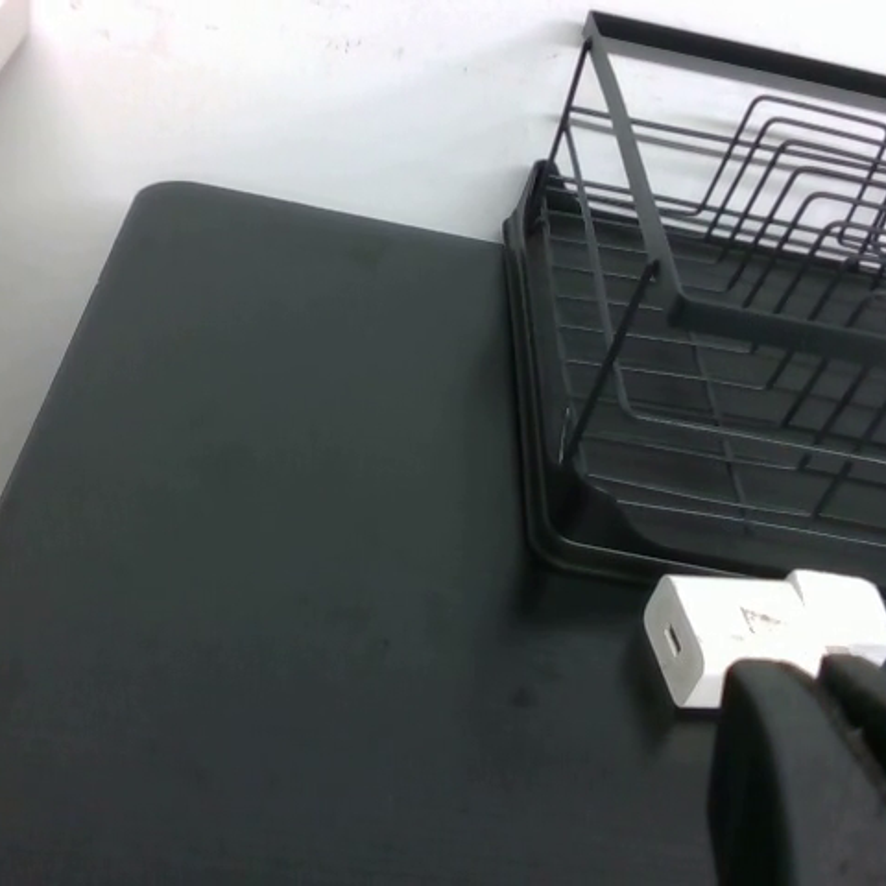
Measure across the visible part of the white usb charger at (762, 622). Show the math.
Physical size ≈ 10.0 cm
Edges: (654, 651), (878, 592)
Size in pixels = √((878 − 654)² + (651 − 592)²) = 232 px
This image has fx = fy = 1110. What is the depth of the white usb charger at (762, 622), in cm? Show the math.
Depth = focal length × physical size / size in pixels = 1110 × 10.0 / 232 = 47.8 cm
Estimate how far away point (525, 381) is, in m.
0.591
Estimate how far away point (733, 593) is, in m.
0.455
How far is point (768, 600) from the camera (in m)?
0.455
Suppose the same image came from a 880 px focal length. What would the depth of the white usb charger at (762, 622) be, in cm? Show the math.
Depth = focal length × physical size / size in pixels = 880 × 10.0 / 232 = 37.9 cm
